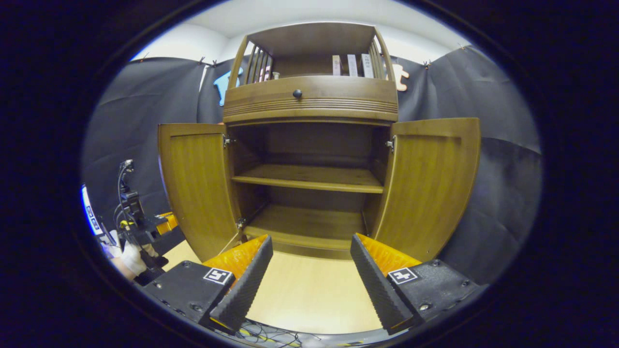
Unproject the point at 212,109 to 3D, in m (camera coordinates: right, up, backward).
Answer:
(-0.721, 0.568, -0.856)

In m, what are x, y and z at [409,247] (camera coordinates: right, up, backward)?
(0.223, -0.178, -0.260)

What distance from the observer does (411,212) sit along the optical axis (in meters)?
0.284

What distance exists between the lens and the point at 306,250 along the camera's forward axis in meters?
0.645

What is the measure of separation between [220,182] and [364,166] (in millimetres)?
674

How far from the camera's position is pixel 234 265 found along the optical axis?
3.38 inches

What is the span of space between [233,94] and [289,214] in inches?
27.59

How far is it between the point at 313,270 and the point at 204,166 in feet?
1.931

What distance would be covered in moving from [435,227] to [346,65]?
0.825 meters

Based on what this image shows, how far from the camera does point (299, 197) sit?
87.8 cm

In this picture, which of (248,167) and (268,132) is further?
(268,132)

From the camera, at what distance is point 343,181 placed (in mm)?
525

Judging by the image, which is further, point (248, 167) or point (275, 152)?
point (275, 152)

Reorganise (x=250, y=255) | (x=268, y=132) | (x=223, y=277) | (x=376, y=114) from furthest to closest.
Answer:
(x=268, y=132), (x=376, y=114), (x=250, y=255), (x=223, y=277)

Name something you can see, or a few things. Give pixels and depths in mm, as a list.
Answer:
- cabinet (309, 101): 386 mm

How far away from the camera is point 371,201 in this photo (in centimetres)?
61.6

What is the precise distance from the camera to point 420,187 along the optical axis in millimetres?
257

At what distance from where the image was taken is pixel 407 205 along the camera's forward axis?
0.305 metres
